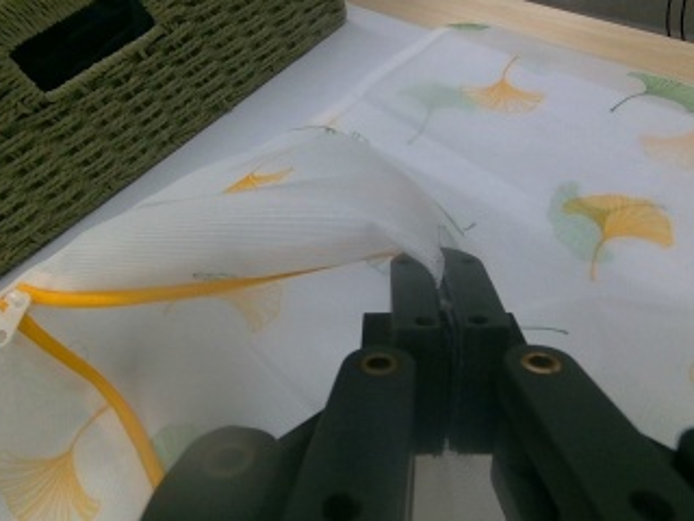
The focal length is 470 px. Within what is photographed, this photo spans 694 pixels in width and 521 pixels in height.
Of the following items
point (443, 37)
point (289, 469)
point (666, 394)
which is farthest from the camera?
point (443, 37)

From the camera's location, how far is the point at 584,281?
0.219 m

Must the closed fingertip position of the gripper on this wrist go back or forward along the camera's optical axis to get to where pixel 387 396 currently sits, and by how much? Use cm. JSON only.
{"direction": "back", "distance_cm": 4.5}

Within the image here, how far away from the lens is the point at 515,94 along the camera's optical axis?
0.301 meters

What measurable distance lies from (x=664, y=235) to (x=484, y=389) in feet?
0.654

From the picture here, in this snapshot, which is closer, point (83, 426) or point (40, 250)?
point (83, 426)

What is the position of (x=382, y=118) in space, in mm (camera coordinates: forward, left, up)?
(316, -25, 96)

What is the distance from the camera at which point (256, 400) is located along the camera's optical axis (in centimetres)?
22.5

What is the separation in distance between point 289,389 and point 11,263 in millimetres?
209

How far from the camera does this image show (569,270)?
22.4 centimetres

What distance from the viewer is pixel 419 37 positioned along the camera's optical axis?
0.364m

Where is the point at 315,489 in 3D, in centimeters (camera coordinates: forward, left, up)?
(5.0, 0.3, -2.4)

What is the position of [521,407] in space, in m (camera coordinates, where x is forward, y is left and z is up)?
(0.064, -0.025, -0.021)

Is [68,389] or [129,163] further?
[129,163]

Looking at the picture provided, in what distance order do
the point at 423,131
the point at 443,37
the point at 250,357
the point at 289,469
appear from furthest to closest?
the point at 443,37
the point at 423,131
the point at 250,357
the point at 289,469

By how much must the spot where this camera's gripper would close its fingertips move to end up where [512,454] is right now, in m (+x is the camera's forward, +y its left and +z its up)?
(-0.040, -0.006, -0.022)

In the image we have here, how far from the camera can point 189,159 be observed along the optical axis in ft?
1.119

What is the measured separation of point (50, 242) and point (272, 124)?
163 mm

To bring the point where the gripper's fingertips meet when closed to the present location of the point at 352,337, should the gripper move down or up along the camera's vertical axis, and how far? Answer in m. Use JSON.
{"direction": "down", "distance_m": 0.029}

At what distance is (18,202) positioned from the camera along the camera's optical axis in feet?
0.982

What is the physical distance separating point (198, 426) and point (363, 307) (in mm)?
95

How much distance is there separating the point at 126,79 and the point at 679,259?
0.334m

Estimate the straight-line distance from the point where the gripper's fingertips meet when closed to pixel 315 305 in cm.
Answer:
14.1

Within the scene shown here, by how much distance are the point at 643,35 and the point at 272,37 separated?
269 millimetres

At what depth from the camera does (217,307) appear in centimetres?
25.9

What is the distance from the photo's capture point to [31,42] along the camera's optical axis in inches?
11.65

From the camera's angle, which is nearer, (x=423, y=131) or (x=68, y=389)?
(x=68, y=389)
